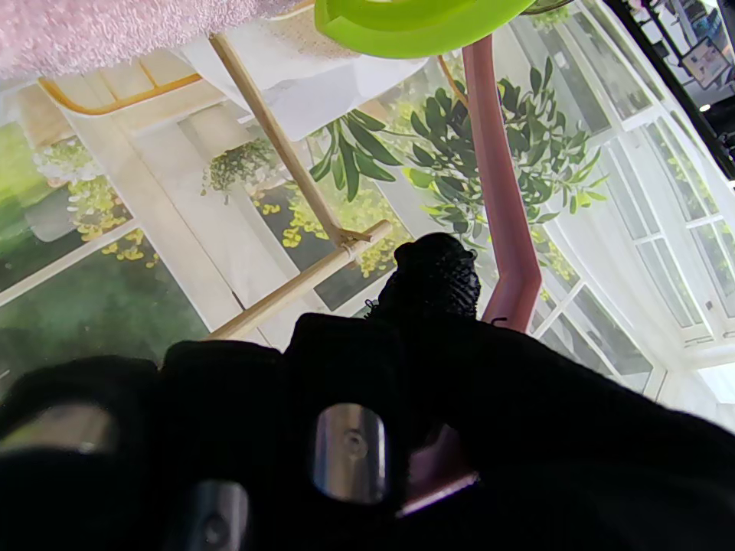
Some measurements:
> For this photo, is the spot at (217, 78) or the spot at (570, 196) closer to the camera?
spot at (217, 78)
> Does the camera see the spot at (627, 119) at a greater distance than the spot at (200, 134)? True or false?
true
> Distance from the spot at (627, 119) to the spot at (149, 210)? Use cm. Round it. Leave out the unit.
77
